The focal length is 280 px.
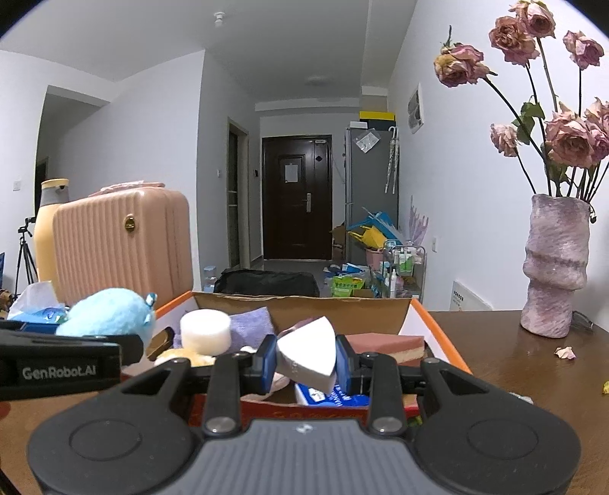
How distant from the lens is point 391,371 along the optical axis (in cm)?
8.5

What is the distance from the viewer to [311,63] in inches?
108.21

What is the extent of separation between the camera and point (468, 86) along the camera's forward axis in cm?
95.1

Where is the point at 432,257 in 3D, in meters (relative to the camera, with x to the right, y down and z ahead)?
(0.836, -0.111, 1.732)

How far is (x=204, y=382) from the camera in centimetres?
8.9

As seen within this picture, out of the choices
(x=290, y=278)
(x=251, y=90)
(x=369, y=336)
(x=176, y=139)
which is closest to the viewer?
(x=369, y=336)

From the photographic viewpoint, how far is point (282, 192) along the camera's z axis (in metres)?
4.704

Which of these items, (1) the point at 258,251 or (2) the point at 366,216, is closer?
(2) the point at 366,216

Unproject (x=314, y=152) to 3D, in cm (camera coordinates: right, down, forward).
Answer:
(15.6, -206.1, 447.0)

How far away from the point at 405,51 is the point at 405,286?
2.127m

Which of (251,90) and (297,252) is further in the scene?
(297,252)

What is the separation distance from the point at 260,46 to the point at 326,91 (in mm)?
1650

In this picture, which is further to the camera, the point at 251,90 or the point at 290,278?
the point at 251,90

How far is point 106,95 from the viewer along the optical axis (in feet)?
7.508

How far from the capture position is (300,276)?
123.3 cm

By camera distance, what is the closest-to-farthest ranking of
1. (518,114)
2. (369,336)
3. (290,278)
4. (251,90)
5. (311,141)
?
(369,336)
(518,114)
(290,278)
(251,90)
(311,141)

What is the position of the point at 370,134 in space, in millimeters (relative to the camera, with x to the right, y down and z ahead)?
(679, -1482, 2675)

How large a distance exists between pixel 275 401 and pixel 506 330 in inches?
16.17

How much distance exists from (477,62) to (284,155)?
4.706 m

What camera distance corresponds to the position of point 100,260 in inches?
16.58

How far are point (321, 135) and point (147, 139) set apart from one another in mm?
2884

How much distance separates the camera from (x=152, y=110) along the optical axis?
7.786 ft

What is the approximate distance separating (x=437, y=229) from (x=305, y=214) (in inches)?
130.57
